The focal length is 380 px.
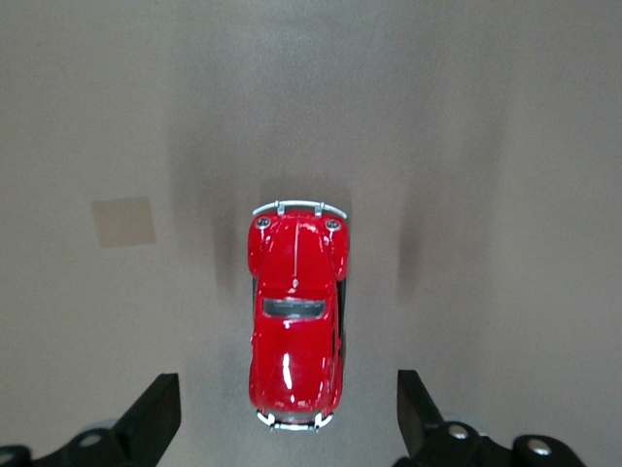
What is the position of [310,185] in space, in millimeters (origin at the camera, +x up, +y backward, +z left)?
(25, -179, 2)

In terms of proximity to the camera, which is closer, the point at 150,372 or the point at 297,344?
the point at 297,344

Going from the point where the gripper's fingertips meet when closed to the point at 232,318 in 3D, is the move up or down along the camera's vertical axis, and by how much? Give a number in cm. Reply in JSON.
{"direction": "up", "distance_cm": 2.1}

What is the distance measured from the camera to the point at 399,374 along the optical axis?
145mm

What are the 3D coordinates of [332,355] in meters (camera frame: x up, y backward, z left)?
(-0.052, -0.167, -0.008)

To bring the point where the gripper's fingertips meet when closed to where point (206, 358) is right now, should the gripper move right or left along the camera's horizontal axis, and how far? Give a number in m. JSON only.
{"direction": "left", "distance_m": 0.046}

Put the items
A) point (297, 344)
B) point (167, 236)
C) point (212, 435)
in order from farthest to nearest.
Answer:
point (212, 435), point (167, 236), point (297, 344)

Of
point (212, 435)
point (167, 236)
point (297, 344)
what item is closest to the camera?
point (297, 344)

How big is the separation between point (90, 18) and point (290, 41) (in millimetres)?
89

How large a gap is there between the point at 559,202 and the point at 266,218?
139 millimetres

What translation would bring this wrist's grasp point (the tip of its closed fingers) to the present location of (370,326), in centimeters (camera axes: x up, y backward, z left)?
(1.7, -2.9, -3.9)

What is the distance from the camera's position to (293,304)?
158 mm

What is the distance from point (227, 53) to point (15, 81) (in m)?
0.10

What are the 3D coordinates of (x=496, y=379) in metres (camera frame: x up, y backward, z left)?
(-0.075, -0.197, -0.096)

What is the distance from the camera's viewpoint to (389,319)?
0.630 feet

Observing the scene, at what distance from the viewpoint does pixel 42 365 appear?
201 millimetres

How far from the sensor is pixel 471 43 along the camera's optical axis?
0.17m

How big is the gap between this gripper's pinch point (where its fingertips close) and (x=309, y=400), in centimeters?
1.3

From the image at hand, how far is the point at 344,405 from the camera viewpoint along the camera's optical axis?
20.2 centimetres

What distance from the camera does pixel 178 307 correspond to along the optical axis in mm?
193

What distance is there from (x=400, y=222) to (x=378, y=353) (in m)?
0.07

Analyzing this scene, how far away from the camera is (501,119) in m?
0.17

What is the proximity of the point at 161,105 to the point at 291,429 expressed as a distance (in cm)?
17.9

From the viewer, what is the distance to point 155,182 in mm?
180

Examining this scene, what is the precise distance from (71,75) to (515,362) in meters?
0.26

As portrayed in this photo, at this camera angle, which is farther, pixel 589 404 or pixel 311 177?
pixel 589 404

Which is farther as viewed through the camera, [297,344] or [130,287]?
[130,287]
